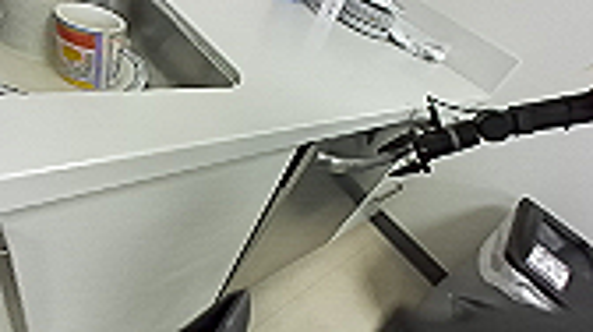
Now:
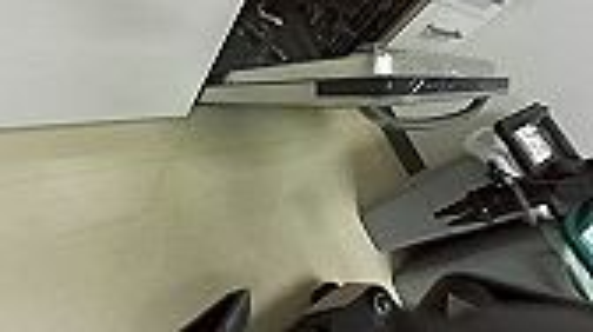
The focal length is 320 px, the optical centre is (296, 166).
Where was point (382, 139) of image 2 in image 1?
[390, 248]
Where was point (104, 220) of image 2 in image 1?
out of view
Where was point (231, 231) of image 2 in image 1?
out of view
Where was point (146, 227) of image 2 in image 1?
out of view
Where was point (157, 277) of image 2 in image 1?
out of view
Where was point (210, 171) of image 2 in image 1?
out of view
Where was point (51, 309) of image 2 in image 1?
out of view
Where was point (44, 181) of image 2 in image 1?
out of view
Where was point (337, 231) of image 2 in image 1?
out of view
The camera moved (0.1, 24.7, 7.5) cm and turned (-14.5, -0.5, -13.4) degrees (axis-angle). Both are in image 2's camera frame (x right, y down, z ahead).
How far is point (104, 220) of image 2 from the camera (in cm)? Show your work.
Match in image 1: out of view, so can't triangulate
Estimated depth ≈ 84.9 cm
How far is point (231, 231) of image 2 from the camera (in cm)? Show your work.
Match in image 1: out of view, so can't triangulate
Estimated depth ≈ 102.1 cm
